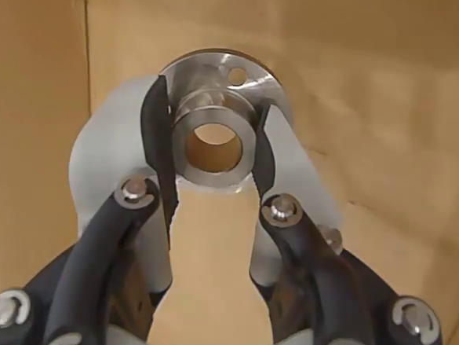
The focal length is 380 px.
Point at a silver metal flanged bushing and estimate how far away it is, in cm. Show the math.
Pixel: (218, 93)
Edge pixels: (219, 49), (239, 184)
Size in pixels = √((239 - 219)² + (184 - 49)²) = 136 px
True size ≈ 4.8 cm
Distance = focal length · true size / size in pixels = 380 · 4.8 / 136 = 13.4 cm
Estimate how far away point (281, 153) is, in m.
0.108
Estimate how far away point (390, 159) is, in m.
0.150
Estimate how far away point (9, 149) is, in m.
0.191
